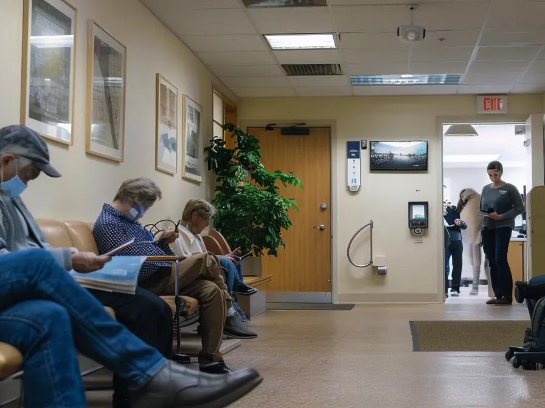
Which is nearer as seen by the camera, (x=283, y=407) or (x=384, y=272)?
(x=283, y=407)

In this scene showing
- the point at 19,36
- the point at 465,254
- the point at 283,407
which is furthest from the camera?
the point at 465,254

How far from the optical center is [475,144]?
42.0 ft

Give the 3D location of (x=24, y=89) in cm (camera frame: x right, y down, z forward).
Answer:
(-117, -55, 352)

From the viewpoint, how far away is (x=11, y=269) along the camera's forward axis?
197cm

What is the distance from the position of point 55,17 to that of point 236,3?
174 centimetres

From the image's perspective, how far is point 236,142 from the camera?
7.97m

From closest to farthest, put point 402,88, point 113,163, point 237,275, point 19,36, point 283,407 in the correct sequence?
point 283,407 → point 19,36 → point 113,163 → point 237,275 → point 402,88

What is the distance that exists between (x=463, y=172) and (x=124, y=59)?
39.6ft

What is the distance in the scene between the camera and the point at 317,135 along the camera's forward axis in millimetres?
8765

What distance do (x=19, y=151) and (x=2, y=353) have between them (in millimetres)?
956

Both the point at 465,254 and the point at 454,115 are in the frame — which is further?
the point at 465,254

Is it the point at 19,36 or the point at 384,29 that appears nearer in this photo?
the point at 19,36

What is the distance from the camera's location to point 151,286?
3.76m

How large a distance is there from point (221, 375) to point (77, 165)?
92.5 inches

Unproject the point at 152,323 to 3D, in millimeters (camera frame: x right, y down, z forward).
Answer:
(-488, 492, 2975)

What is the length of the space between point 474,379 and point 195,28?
3.81m

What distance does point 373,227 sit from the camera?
8548mm

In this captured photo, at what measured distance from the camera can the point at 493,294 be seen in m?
8.19

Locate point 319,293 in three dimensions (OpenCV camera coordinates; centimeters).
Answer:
(58, 110, 861)

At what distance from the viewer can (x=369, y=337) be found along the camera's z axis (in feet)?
16.8

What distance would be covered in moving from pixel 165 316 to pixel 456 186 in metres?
13.5

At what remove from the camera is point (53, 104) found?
150 inches
